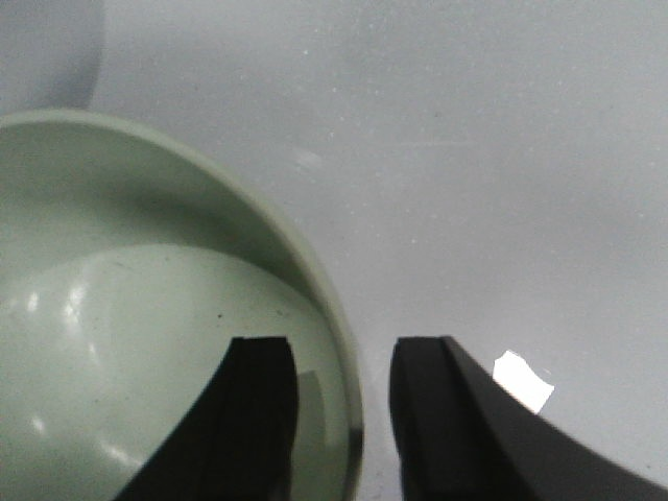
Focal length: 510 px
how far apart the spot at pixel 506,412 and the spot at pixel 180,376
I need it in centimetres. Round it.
12 cm

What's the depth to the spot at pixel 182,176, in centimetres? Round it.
14 cm

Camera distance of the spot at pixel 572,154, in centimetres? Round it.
15 cm

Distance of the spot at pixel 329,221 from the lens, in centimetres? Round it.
16 cm

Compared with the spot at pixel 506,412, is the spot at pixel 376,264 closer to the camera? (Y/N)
N

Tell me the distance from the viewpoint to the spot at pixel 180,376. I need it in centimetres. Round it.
17 cm

